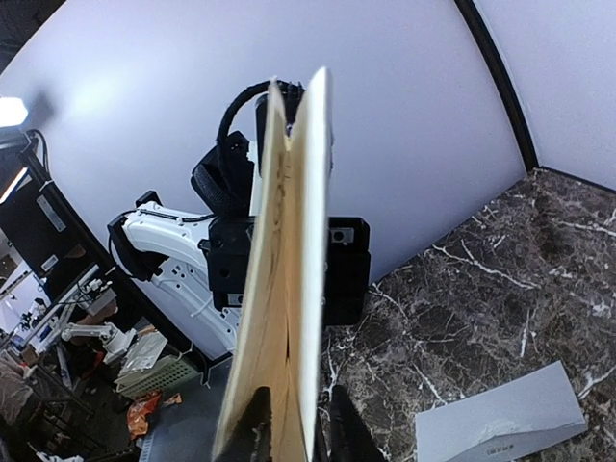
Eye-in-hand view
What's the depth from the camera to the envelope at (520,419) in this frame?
30.0cm
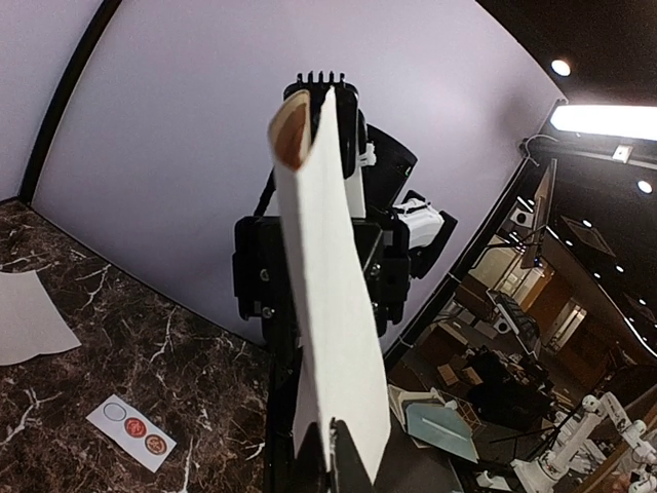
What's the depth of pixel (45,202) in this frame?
68.8cm
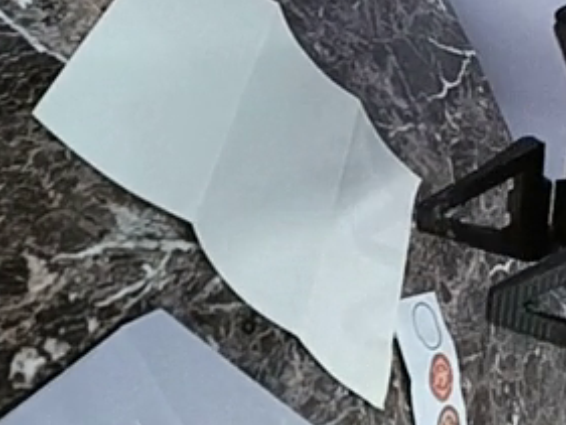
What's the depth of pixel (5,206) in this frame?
24.7cm
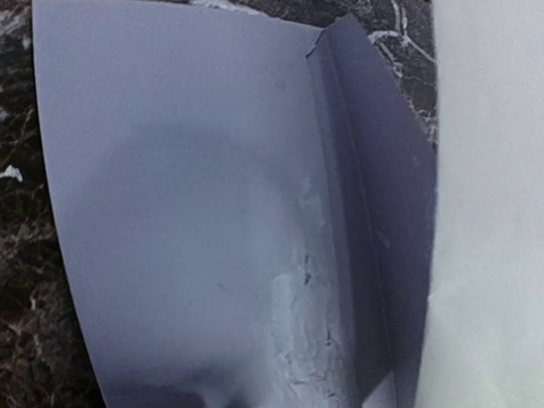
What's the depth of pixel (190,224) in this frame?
10.2cm
